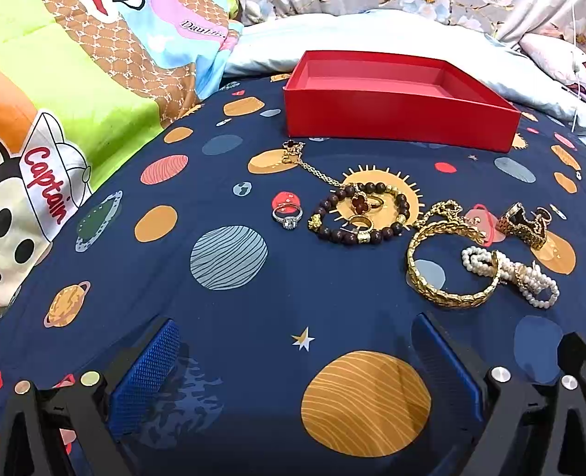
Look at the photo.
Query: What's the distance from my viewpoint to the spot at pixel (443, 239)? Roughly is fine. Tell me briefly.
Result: Estimated at 165 mm.
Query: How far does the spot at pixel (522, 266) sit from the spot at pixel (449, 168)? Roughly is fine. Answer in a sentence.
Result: The distance is about 117 mm.
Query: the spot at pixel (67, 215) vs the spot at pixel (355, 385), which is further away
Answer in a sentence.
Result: The spot at pixel (67, 215) is farther.
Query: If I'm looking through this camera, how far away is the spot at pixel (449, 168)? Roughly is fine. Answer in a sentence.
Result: The spot at pixel (449, 168) sits about 215 mm away.
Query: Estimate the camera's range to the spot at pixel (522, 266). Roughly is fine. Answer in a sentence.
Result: That's 126 mm.
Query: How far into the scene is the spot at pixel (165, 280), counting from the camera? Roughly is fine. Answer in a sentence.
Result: The spot at pixel (165, 280) sits about 157 mm away.
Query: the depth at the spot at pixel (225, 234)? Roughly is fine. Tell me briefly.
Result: About 180 mm.
